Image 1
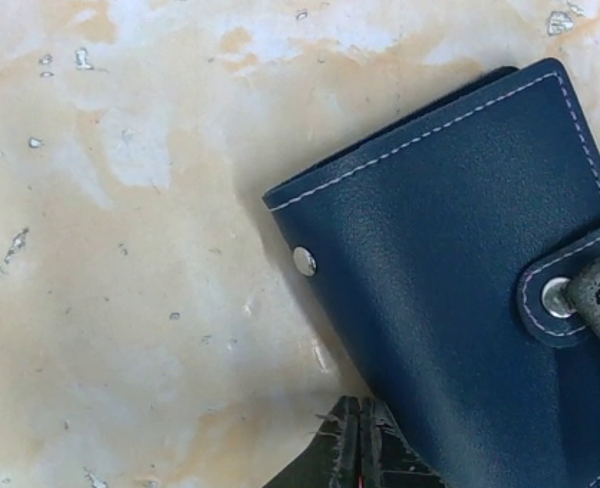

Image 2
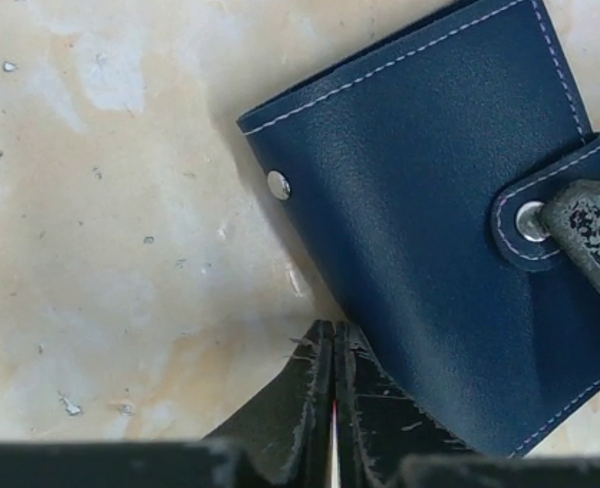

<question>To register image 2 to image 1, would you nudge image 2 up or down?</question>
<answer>down</answer>
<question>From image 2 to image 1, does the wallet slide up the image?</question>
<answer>no</answer>
